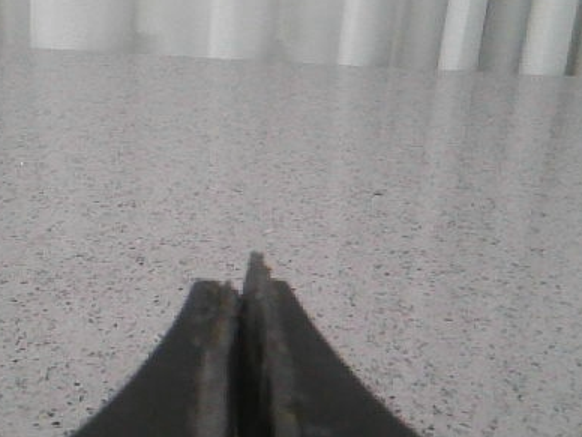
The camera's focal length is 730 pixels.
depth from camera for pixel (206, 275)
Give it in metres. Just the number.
0.327

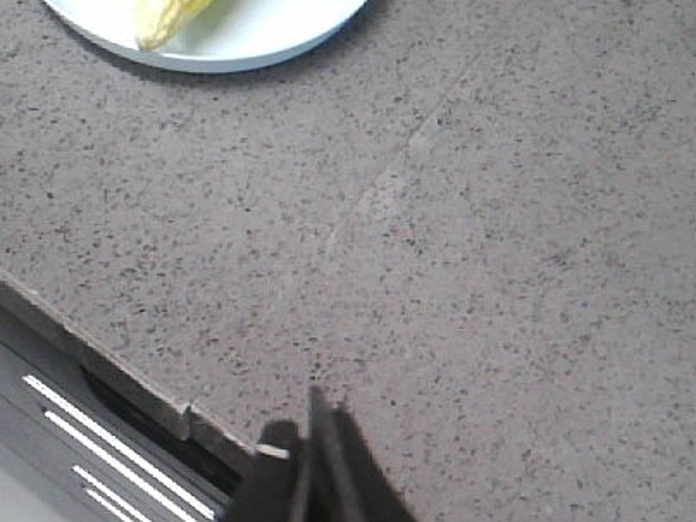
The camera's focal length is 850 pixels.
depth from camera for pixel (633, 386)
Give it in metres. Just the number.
0.344

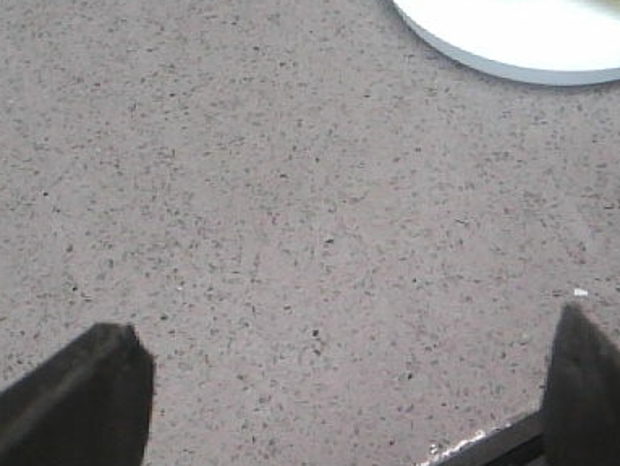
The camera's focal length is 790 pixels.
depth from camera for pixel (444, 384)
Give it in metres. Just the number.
0.291

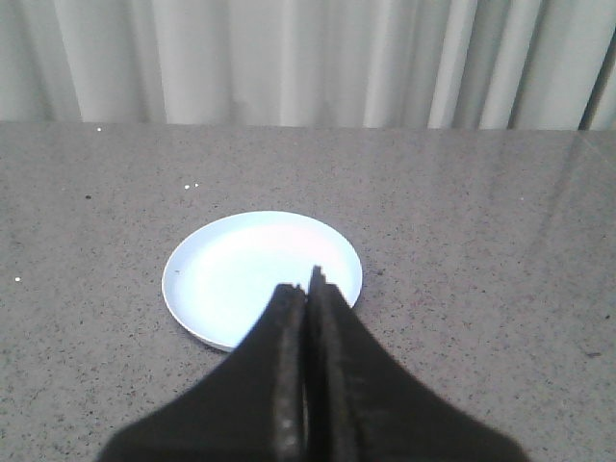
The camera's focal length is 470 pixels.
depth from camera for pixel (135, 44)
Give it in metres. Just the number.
0.693

